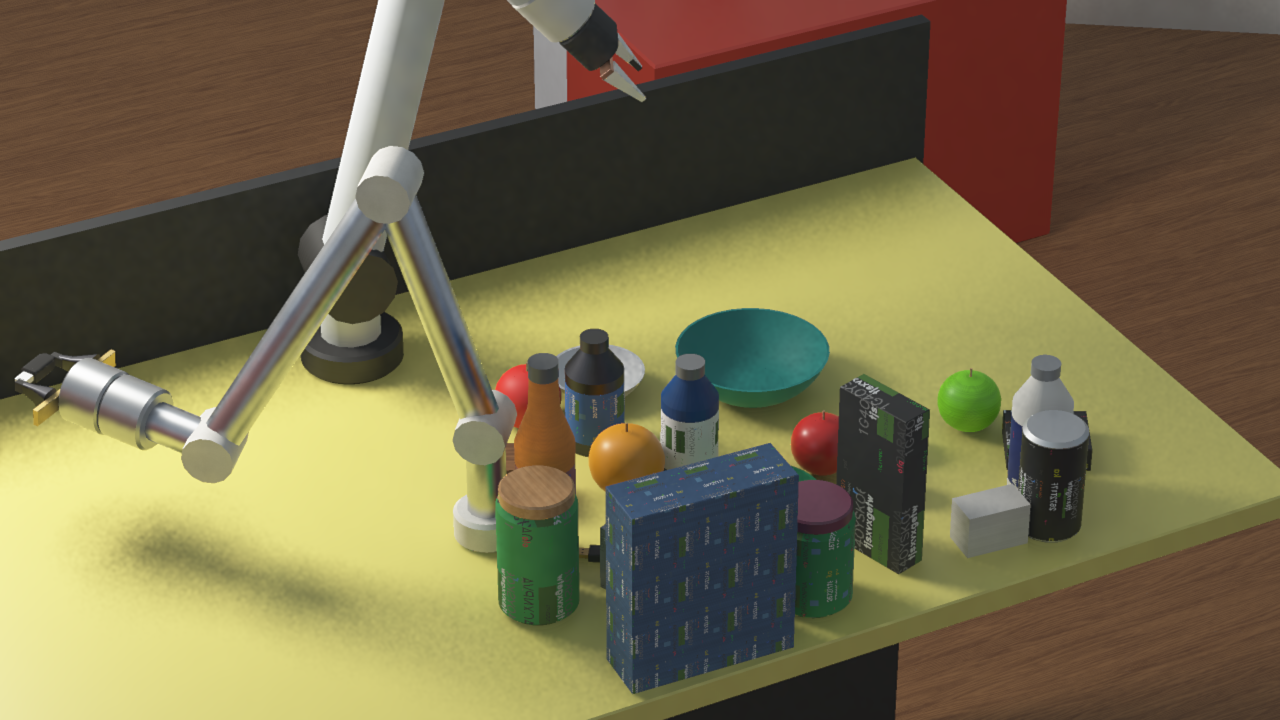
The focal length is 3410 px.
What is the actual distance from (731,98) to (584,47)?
364 millimetres

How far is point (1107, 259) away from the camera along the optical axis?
18.389 feet

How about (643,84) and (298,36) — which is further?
(298,36)

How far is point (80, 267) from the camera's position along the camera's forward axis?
11.854 feet

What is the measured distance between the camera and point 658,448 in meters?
3.470

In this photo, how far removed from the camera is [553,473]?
3284mm

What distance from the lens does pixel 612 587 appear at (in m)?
3.206

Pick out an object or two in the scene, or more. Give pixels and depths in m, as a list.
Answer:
- plug [37, 368]: 3.425 m
- box [701, 567]: 3.180 m

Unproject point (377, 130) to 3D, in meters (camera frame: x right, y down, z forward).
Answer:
(-0.273, -0.239, 3.542)

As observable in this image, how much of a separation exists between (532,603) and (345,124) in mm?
2804

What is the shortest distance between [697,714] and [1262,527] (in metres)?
1.046

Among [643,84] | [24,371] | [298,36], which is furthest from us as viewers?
[298,36]

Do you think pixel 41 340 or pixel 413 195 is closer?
pixel 413 195

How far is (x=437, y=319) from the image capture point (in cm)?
328.6

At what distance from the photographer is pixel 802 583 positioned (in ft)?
10.815

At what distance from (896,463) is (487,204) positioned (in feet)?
2.335

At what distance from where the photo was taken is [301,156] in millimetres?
5895

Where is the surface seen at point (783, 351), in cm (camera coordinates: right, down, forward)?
(15.6, -0.9, 369.6)
